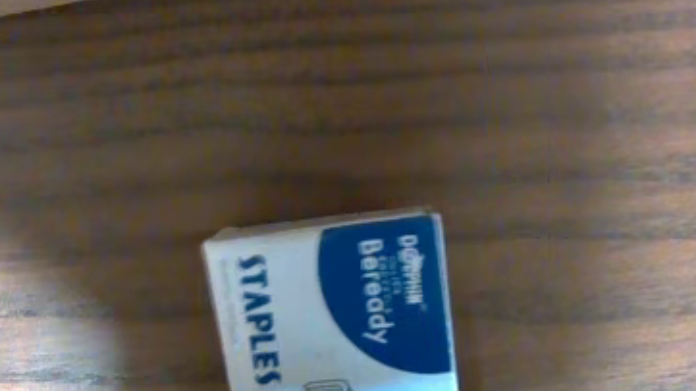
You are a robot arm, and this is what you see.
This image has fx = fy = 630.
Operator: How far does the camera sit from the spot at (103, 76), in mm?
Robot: 94
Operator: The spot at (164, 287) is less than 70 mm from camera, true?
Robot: no
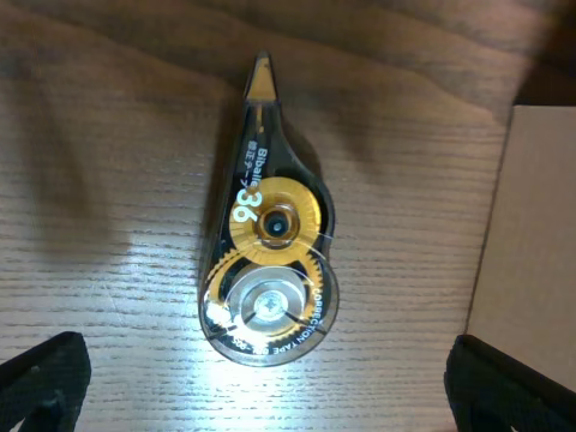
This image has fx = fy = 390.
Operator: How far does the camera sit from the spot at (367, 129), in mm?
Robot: 131
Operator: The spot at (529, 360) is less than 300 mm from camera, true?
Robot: yes
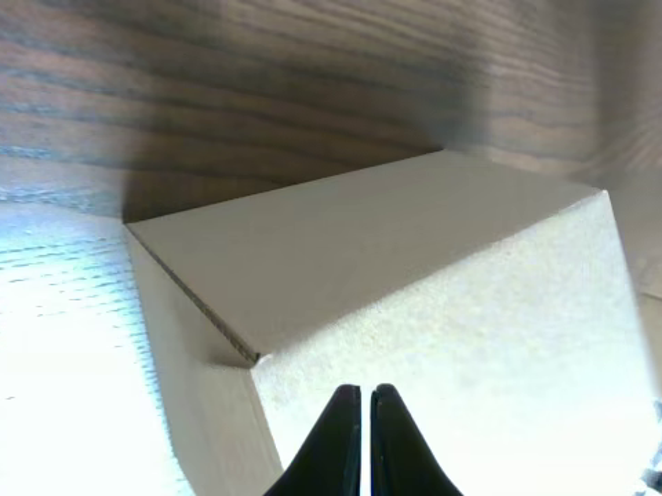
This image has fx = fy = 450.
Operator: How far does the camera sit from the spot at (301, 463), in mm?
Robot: 62
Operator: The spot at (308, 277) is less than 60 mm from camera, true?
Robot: no
